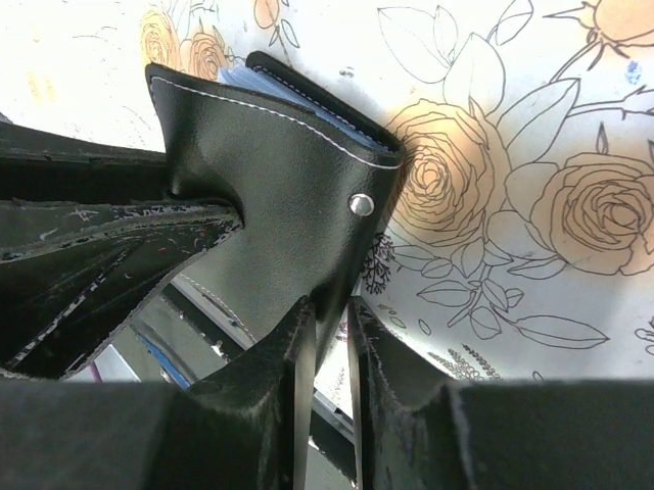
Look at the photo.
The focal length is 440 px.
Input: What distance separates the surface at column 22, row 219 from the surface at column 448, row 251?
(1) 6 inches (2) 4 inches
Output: (2) 4 inches
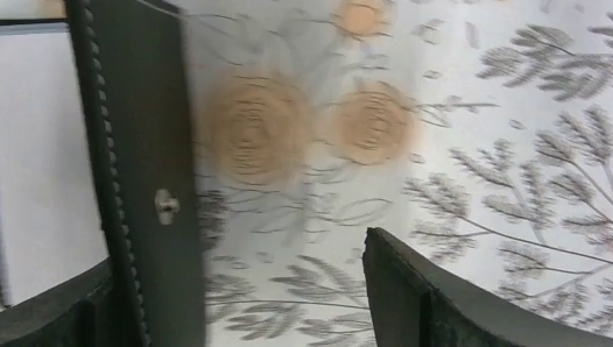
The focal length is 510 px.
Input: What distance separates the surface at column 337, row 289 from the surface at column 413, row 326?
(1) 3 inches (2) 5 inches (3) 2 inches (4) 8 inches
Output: (1) 3 inches
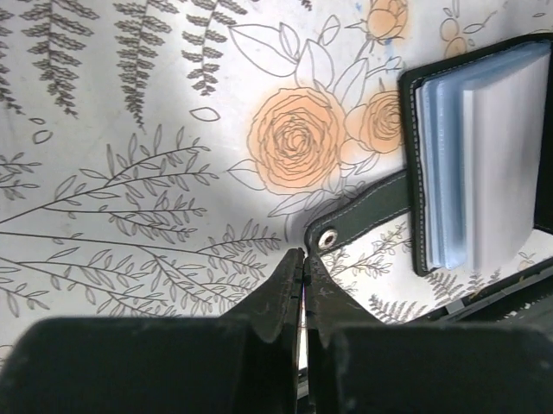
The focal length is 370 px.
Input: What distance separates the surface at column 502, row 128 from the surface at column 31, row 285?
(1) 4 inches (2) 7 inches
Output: (2) 7 inches
